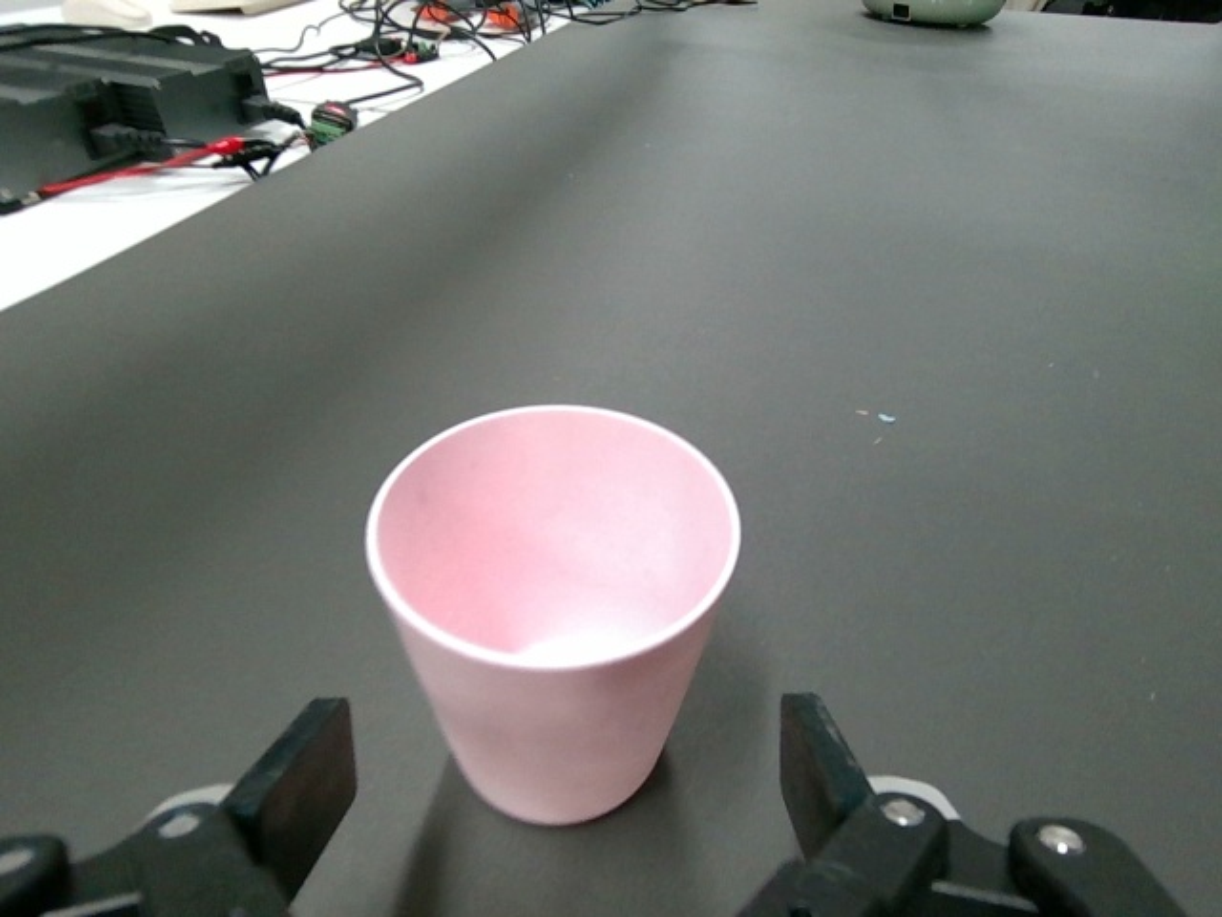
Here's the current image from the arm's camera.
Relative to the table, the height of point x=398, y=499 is 8 centimetres.
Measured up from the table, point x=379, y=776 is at 0 centimetres.
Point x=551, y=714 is 7 centimetres above the table.
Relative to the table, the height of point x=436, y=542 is 6 centimetres.
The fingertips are 3 centimetres off the table.
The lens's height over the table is 19 centimetres.
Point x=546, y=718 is 7 centimetres above the table.
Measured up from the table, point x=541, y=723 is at 6 centimetres.
